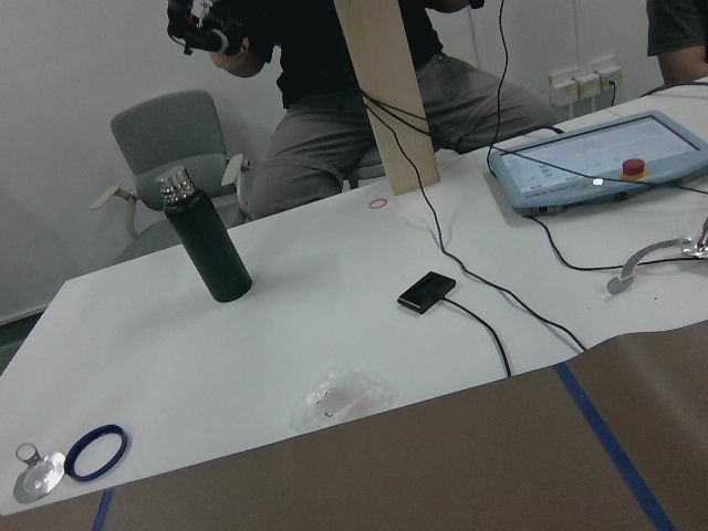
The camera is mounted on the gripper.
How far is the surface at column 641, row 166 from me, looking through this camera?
70.4cm
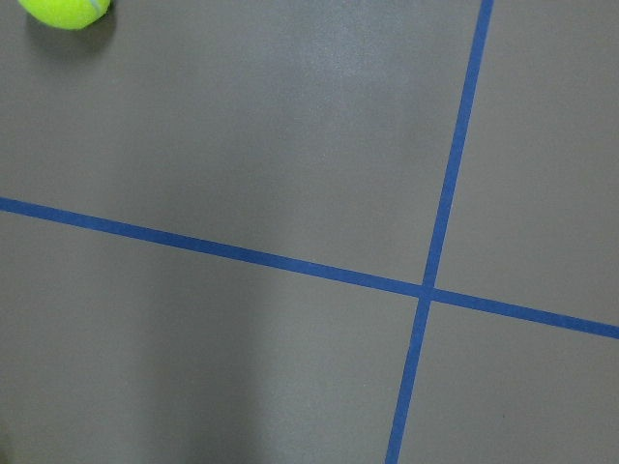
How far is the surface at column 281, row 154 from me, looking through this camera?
35.6cm
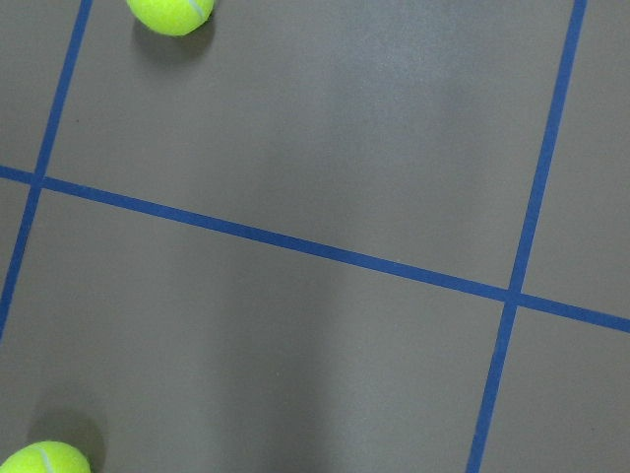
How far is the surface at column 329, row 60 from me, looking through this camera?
37.7cm
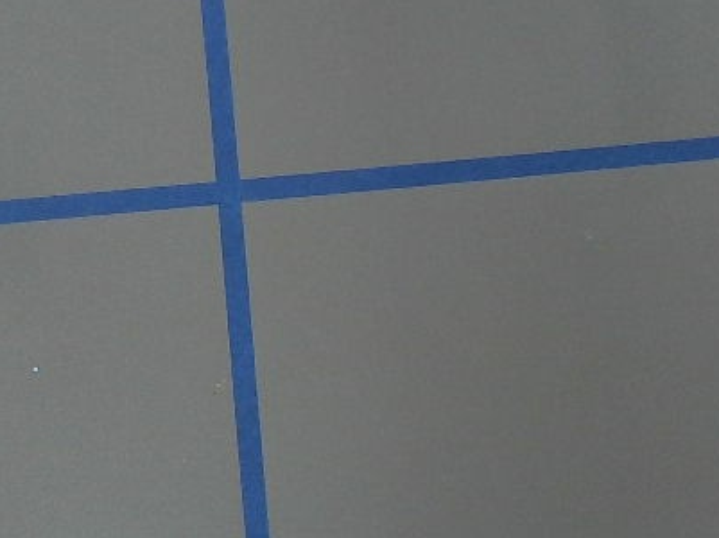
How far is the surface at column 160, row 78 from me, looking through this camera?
36.2cm
